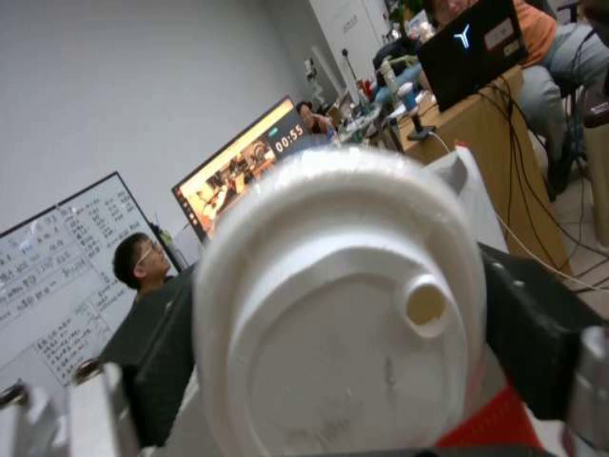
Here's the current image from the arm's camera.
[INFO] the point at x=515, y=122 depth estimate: 119.0 cm.
